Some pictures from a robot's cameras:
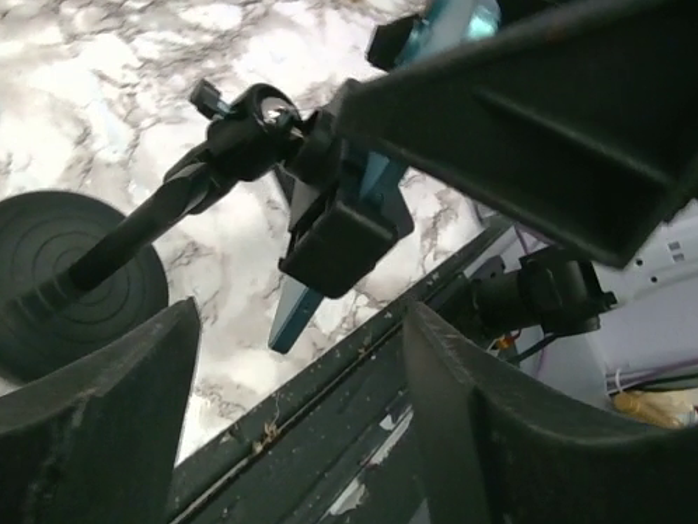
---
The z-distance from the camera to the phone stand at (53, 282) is 10.9 inches.
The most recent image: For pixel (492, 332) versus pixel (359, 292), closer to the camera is pixel (359, 292).
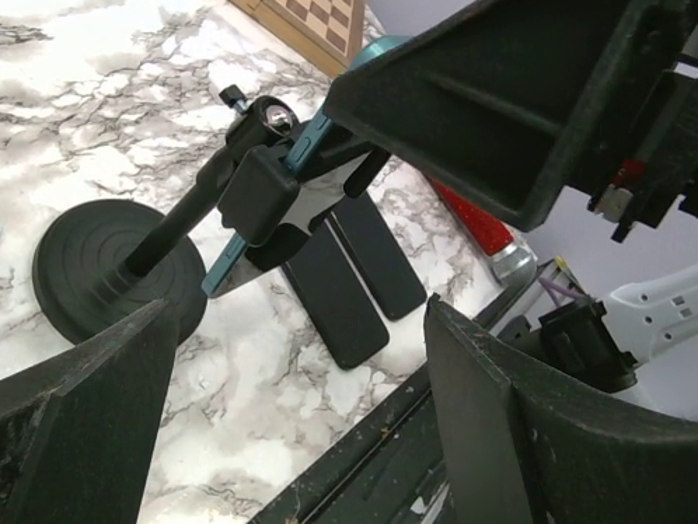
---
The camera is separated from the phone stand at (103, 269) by 12.9 inches.
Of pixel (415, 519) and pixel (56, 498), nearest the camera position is pixel (56, 498).
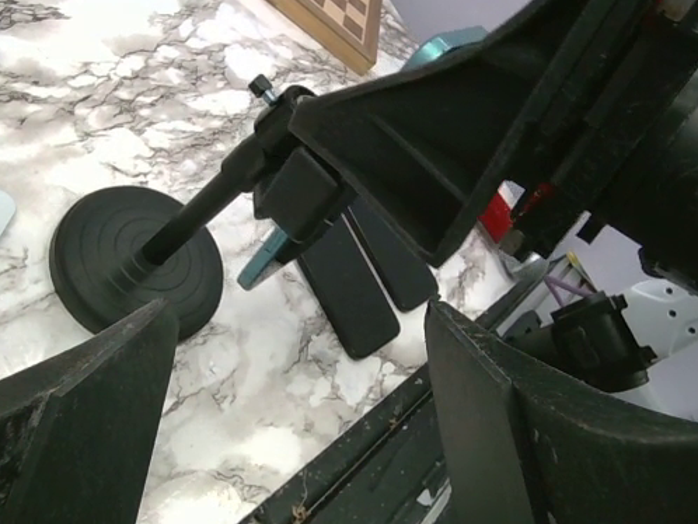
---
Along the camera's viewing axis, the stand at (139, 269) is 13.0 inches out.
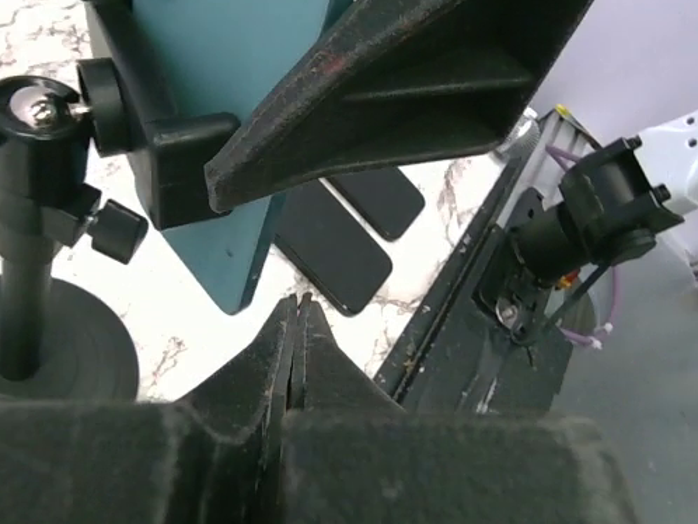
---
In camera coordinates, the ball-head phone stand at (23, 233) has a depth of 6.6 inches.
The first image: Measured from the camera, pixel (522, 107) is 5.1 inches away.
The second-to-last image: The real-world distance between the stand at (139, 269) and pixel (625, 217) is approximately 10.5 inches.
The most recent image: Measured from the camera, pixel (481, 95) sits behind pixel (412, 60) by 0.9 inches.
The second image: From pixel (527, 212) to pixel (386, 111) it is 2.1 inches.
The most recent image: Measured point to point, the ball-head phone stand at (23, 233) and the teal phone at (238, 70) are 3.7 inches apart.
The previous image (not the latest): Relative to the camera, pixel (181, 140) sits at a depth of 16.7 inches.
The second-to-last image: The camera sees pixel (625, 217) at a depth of 6.6 inches.
